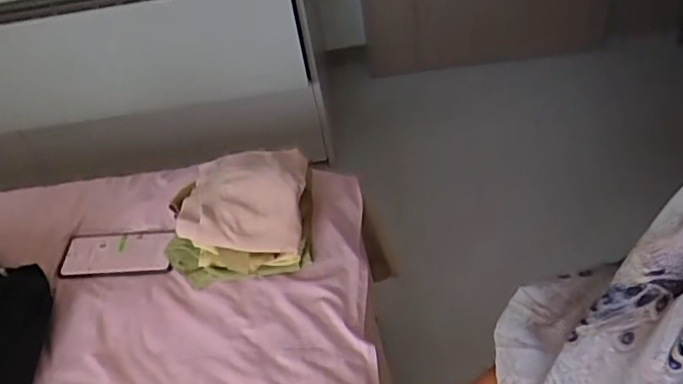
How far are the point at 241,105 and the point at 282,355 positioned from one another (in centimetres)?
93.1

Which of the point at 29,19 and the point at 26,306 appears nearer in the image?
the point at 26,306

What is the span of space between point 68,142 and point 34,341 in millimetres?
969

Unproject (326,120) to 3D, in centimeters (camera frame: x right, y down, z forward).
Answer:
(-4.3, -20.4, 169.6)

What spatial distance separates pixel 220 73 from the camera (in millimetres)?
1460

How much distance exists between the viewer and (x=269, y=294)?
2.459 ft

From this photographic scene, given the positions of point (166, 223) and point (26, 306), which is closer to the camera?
point (26, 306)

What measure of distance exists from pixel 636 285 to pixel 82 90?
142.0 centimetres

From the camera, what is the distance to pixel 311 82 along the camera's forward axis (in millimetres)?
1560

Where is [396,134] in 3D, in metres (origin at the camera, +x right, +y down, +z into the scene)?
(0.173, -0.179, 1.852)

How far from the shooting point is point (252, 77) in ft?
4.986

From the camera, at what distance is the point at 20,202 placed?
96.7 centimetres

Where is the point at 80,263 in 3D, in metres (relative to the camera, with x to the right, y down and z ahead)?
(-0.372, 0.102, 0.844)

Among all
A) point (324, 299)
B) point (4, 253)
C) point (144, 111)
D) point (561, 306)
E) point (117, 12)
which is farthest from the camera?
point (144, 111)

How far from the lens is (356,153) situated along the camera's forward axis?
1802 mm

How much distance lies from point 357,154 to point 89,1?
2.745ft

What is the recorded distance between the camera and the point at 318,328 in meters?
0.713

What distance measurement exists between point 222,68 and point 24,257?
31.45 inches

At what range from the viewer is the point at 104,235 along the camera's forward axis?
0.884 m

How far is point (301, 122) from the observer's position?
64.39 inches

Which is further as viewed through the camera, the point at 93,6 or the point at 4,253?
the point at 93,6

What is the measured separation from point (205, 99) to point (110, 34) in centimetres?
25.8

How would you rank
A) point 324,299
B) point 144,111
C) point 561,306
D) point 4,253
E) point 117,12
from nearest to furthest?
point 561,306 → point 324,299 → point 4,253 → point 117,12 → point 144,111
